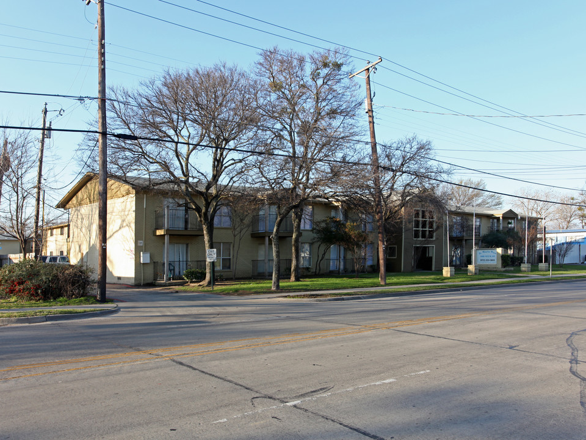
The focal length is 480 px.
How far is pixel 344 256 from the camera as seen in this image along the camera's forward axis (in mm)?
36961

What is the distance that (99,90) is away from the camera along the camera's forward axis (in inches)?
691

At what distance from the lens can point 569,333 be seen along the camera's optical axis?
10872 mm

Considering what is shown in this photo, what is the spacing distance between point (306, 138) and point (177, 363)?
16.0m

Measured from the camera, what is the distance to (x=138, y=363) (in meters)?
7.65

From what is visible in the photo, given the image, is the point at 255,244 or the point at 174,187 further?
the point at 255,244

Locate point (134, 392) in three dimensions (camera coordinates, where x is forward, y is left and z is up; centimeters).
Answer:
(607, 203, -221)

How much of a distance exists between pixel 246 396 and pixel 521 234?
4903 cm

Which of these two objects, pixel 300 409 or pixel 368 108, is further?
pixel 368 108

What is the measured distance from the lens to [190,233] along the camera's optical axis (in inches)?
1082

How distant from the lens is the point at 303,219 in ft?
111

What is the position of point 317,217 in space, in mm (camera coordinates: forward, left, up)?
(34869, -1759, 160)

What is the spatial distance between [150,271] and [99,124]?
1158 centimetres

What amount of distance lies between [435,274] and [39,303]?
92.5 ft

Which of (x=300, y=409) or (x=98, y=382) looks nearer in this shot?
(x=300, y=409)

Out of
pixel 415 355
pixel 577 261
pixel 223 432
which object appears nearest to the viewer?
pixel 223 432

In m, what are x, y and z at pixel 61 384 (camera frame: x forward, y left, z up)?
(6.44, 3.15, -2.24)

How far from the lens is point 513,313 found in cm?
1440

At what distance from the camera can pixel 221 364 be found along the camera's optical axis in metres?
7.64

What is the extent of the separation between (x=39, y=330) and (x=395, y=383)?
8870 mm

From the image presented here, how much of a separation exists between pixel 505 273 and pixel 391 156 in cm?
1365

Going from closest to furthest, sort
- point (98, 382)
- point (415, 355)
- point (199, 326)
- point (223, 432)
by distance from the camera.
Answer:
point (223, 432) → point (98, 382) → point (415, 355) → point (199, 326)

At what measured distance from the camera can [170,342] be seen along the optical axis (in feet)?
31.4
